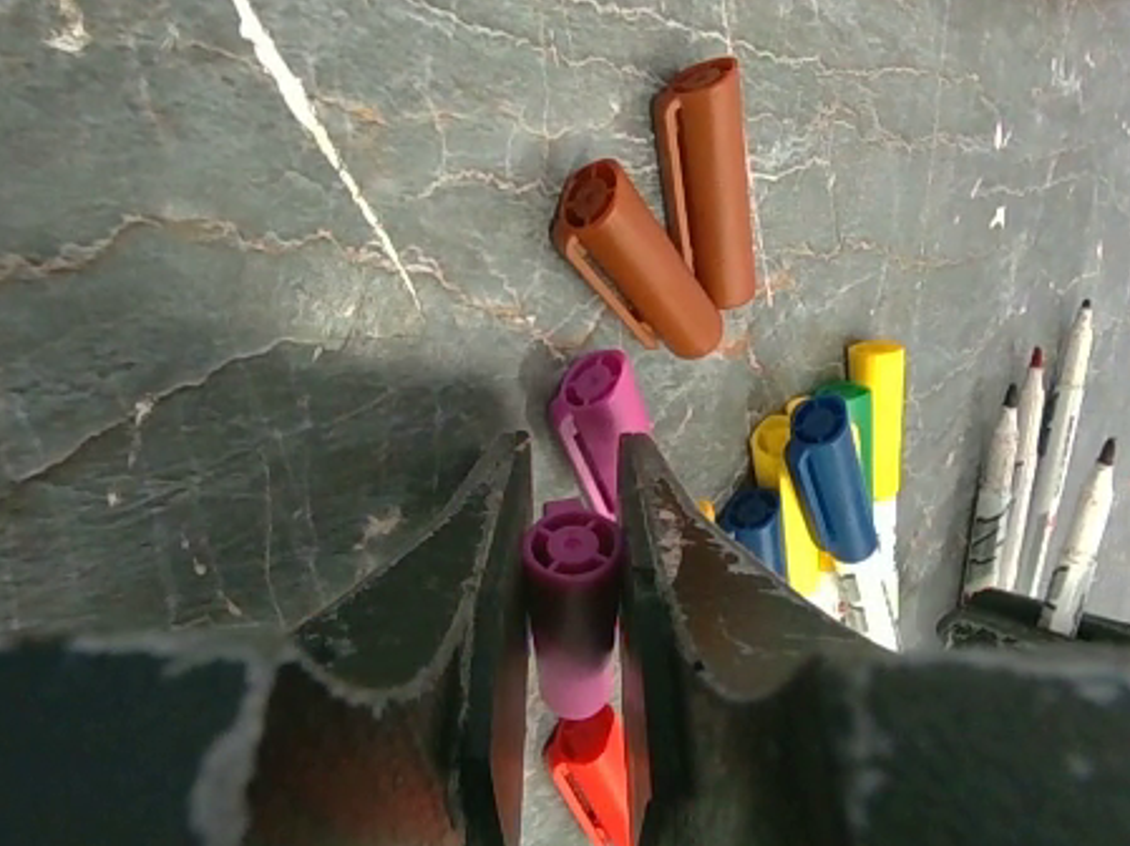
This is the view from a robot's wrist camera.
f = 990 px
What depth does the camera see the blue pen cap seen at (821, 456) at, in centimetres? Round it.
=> 18 centimetres
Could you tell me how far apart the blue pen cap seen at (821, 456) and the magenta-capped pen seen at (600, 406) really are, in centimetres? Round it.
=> 6 centimetres
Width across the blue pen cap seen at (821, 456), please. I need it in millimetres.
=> 13 millimetres
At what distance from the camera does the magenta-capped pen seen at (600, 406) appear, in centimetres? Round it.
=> 15 centimetres
